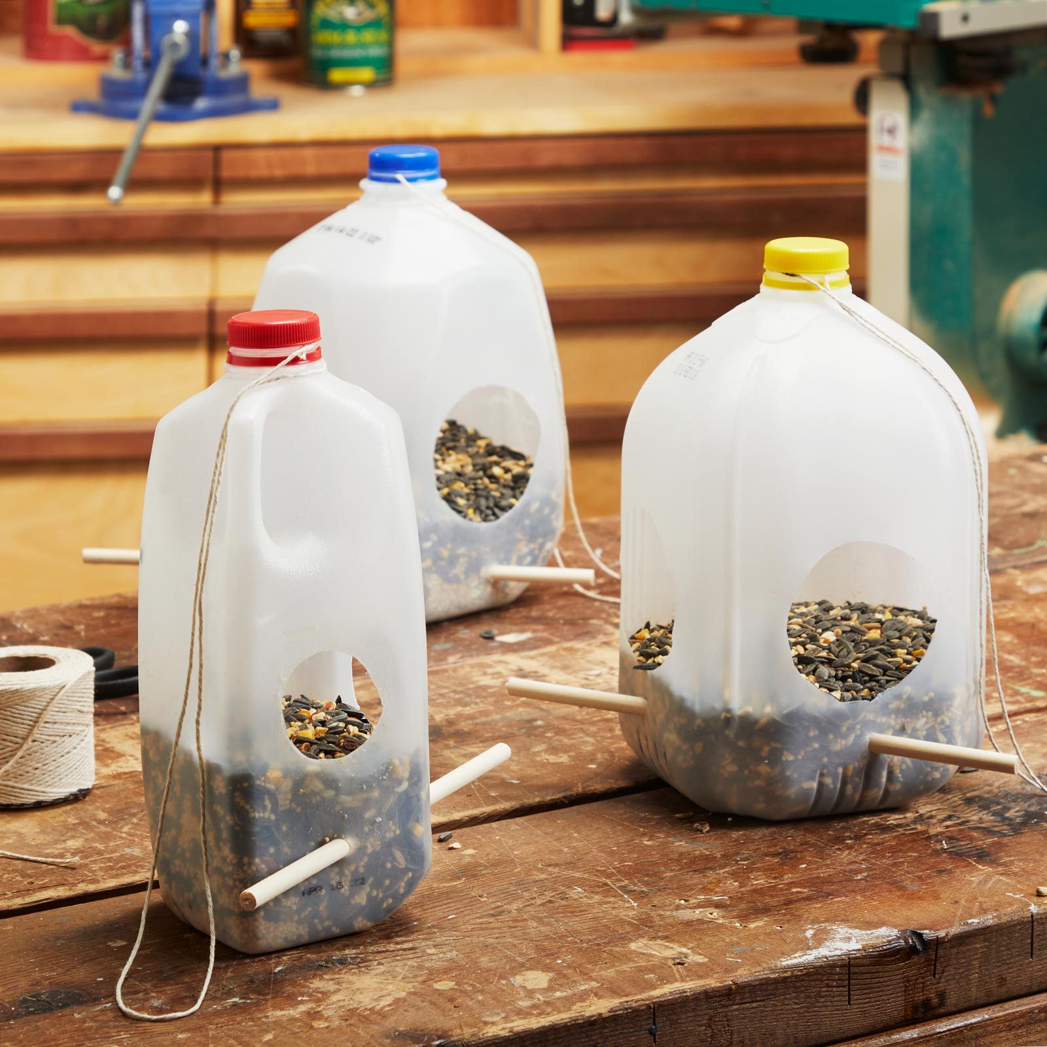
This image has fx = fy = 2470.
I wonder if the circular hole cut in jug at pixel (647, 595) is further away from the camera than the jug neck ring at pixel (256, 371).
yes
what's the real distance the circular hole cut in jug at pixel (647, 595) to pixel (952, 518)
The distance is about 152 millimetres.
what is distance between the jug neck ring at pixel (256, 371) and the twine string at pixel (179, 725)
That's roughly 145 millimetres.
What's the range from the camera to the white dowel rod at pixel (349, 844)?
1008 millimetres.
